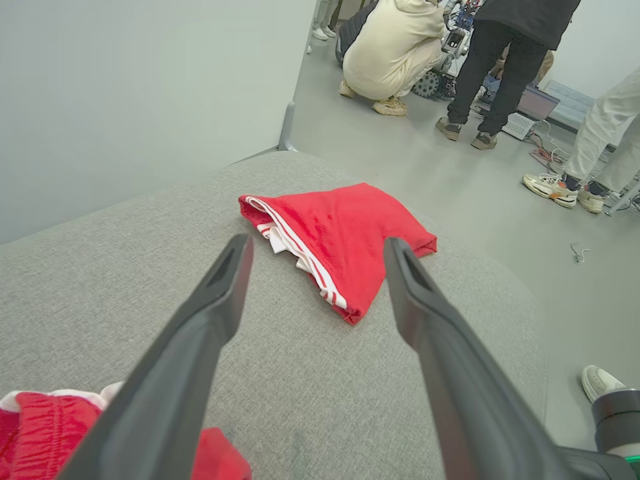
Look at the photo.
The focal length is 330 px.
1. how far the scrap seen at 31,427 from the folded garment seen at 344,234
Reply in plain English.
Around 11.4 in, point to point.
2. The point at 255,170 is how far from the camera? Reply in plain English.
Estimated at 18.5 in.
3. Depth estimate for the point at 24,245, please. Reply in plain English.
Around 10.5 in.
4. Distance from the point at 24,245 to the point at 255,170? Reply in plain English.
11.2 in or so.
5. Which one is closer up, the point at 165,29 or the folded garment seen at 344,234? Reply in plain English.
The folded garment seen at 344,234 is closer to the camera.
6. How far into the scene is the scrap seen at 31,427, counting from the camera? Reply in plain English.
The scrap seen at 31,427 sits about 5.5 in away.
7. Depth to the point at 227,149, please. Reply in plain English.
Close to 34.9 in.
